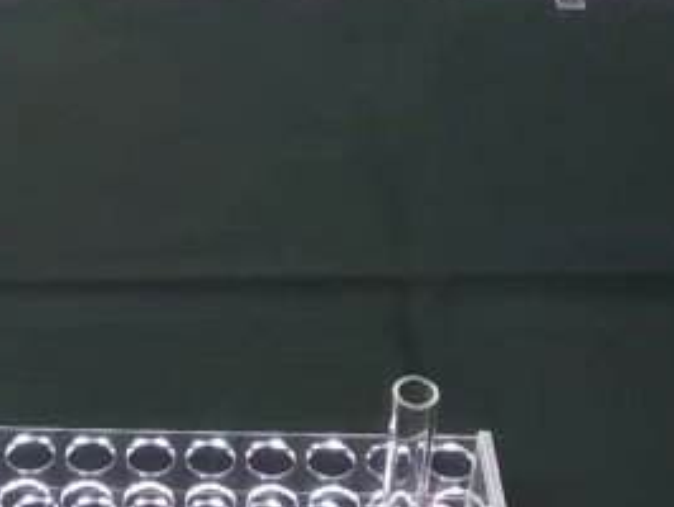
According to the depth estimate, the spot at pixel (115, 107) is 94.6 cm from the camera.
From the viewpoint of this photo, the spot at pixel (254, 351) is 77.2 cm away.
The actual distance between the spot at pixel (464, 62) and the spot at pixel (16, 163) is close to 30.7 cm.
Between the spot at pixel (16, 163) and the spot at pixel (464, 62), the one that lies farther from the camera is the spot at pixel (464, 62).
